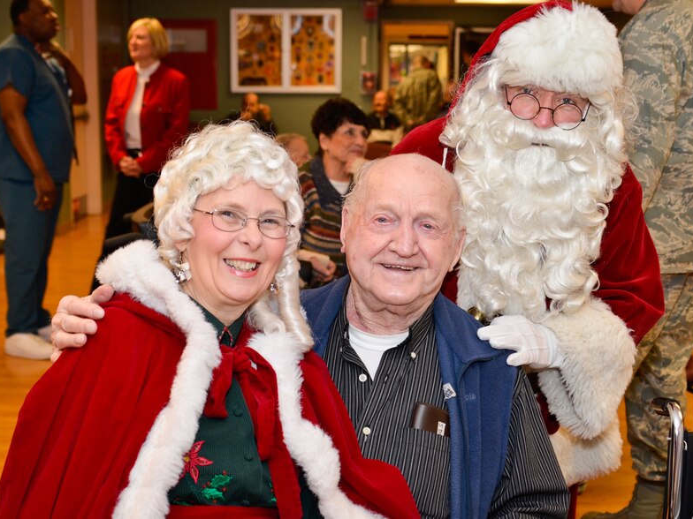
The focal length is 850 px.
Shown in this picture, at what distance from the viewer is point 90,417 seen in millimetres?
1485

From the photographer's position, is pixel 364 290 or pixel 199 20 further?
pixel 199 20

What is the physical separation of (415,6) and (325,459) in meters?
11.5

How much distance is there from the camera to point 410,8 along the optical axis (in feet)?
40.4

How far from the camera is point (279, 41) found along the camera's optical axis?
483 inches

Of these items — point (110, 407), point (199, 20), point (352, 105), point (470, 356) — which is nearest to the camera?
point (110, 407)

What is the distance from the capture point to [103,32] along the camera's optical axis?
1080 cm

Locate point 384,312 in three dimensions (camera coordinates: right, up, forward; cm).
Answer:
(9, -12, 197)

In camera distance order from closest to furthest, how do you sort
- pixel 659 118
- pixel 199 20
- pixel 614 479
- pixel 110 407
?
pixel 110 407
pixel 659 118
pixel 614 479
pixel 199 20

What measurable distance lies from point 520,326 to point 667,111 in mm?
1074

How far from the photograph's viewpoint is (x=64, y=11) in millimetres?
9401

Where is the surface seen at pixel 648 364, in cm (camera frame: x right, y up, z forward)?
(110, -39, 310)

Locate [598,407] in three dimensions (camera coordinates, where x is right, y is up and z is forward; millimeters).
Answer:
(632, -371, 2129)

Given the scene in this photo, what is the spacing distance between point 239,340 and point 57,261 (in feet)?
21.0

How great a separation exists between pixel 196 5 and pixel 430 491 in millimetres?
11468

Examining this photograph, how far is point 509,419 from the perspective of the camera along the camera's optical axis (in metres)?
1.88

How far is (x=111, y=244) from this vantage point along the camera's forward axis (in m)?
2.71

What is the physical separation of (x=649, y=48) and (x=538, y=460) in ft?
4.85

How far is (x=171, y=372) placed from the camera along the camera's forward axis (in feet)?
5.23

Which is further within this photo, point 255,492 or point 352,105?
point 352,105

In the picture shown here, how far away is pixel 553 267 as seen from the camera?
217 cm

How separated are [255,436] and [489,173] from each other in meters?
0.99
